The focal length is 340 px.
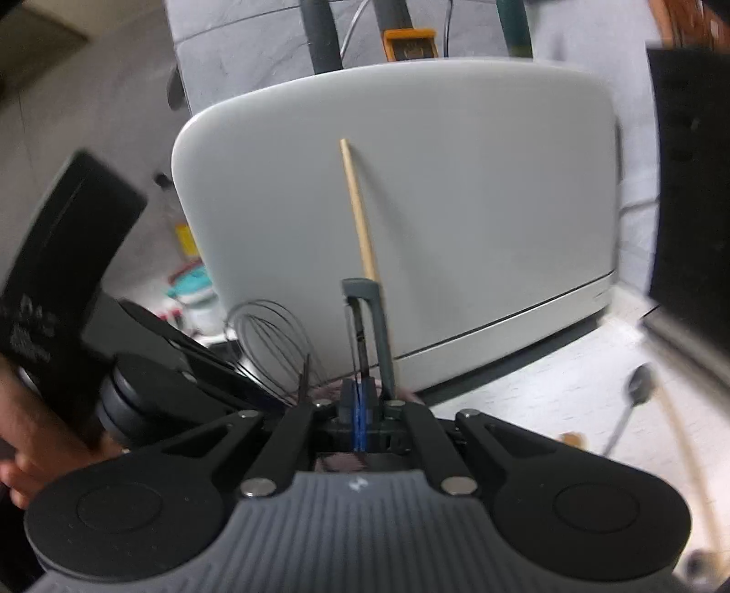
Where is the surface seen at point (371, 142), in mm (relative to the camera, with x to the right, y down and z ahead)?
(7, -95, 174)

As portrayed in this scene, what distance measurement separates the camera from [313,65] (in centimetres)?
19.1

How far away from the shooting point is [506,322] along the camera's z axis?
26.2 cm

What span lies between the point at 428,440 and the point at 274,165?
157mm

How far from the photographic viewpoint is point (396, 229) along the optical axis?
0.204m

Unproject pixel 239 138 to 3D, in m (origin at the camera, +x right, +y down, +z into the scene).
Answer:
(-0.064, -0.093, 0.157)

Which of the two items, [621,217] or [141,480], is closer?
[141,480]

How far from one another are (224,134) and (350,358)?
0.559 feet

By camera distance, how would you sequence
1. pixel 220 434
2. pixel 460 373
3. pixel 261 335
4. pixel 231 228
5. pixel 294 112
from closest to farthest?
pixel 220 434 < pixel 294 112 < pixel 231 228 < pixel 261 335 < pixel 460 373

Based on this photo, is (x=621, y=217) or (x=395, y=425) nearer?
(x=395, y=425)

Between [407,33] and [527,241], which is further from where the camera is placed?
[527,241]

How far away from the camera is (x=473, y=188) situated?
20.1 centimetres

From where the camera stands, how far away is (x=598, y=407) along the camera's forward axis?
21.7 centimetres

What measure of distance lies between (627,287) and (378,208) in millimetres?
271

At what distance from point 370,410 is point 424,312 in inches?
5.74

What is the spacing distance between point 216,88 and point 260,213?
6.90 inches

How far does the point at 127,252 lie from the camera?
2.273ft

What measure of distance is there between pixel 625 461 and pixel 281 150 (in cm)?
30.2

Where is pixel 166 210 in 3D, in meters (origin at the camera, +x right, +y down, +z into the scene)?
(-0.441, -0.233, 0.670)

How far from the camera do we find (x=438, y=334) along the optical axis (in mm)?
251

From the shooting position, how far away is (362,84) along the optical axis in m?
0.158

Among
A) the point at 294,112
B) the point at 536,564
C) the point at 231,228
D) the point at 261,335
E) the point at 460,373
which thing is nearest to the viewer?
the point at 536,564

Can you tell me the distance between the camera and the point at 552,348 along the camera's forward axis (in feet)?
0.944
